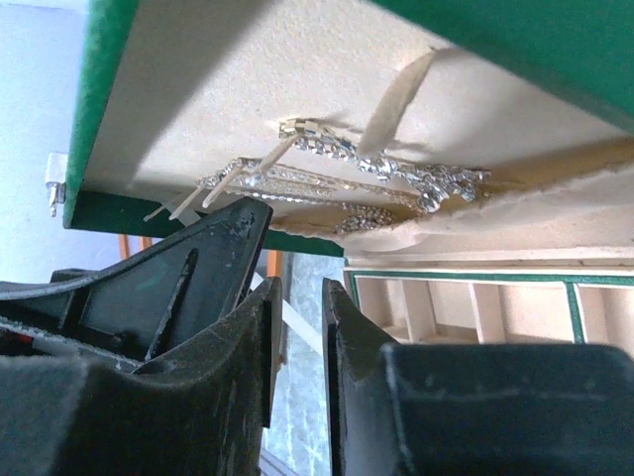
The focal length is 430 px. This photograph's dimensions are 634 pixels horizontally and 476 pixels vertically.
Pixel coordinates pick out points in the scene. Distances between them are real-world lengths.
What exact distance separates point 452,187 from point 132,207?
6.29 inches

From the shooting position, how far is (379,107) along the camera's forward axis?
0.104 meters

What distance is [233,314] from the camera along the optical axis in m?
0.108

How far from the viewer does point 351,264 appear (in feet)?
0.971

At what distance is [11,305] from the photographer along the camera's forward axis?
17.4 centimetres

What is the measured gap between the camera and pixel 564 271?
0.179 m

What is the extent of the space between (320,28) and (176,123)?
63 mm

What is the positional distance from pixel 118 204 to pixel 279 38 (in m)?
0.170

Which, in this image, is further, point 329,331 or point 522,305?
point 522,305

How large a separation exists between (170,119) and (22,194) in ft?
2.002

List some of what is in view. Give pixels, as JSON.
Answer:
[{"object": "chains", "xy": [368, 169]}]

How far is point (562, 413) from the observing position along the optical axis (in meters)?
0.031

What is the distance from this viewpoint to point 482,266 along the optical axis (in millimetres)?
211

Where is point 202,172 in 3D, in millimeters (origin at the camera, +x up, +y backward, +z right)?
(26, -172, -46)

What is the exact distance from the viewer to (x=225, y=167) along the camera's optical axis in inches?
6.33

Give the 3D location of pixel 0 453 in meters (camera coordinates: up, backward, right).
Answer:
(-0.015, -0.030, -0.022)

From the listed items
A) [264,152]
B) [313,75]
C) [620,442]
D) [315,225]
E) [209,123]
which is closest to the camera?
[620,442]

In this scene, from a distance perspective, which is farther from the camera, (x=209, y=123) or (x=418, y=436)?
(x=209, y=123)
